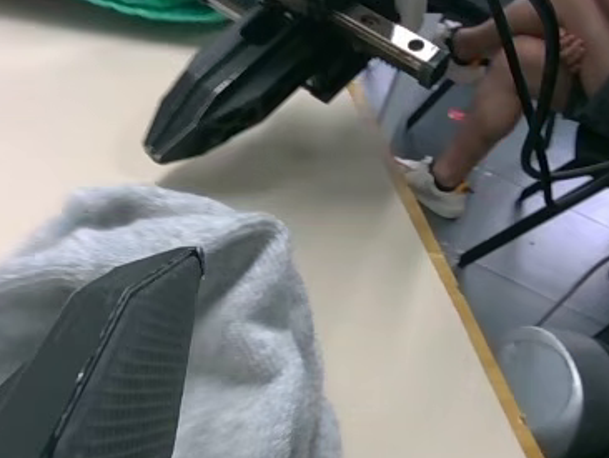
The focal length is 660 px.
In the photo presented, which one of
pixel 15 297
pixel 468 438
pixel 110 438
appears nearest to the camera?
pixel 110 438

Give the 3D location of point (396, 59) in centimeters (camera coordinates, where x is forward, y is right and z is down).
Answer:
(23.6, 3.4, -6.2)

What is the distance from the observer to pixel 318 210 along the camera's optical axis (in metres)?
0.25

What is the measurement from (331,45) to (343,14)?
0.74 inches

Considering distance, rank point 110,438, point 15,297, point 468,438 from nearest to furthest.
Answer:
point 110,438 → point 15,297 → point 468,438

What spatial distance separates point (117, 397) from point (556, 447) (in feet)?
1.15

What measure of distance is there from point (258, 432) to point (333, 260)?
0.330ft

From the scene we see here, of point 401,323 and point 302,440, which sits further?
point 401,323

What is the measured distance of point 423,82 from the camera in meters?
0.24

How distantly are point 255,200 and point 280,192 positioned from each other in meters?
0.01

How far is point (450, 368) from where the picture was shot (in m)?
0.21

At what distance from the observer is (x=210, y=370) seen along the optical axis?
14.7cm

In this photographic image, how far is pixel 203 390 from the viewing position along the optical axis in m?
0.15

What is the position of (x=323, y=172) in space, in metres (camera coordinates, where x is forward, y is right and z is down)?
(0.275, 0.008, -0.024)

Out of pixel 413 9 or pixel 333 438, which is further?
pixel 413 9

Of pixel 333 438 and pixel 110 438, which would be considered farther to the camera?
pixel 333 438

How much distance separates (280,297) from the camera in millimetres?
155

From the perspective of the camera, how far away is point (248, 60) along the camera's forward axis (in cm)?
24.0

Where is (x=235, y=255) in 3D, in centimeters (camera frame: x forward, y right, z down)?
(15.0, -1.5, 0.6)

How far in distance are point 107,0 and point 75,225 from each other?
203mm

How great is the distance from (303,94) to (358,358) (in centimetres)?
16.6

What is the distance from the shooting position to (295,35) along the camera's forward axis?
24.7 centimetres

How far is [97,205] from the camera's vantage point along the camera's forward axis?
158 millimetres
